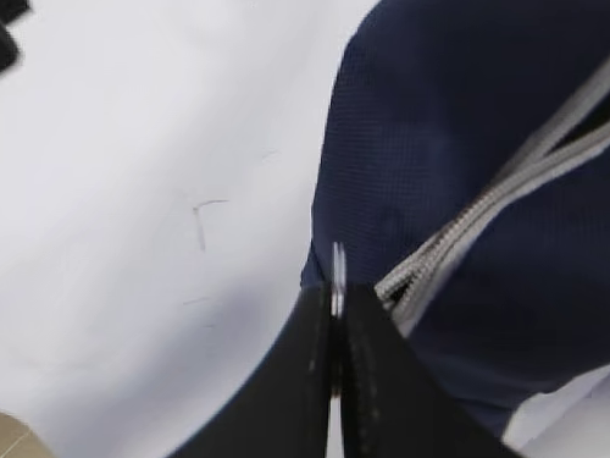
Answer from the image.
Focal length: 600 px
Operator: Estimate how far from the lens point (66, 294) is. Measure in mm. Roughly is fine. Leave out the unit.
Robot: 372
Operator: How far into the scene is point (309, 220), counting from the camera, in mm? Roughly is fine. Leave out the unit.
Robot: 365
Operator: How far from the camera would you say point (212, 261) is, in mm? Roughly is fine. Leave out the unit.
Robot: 363
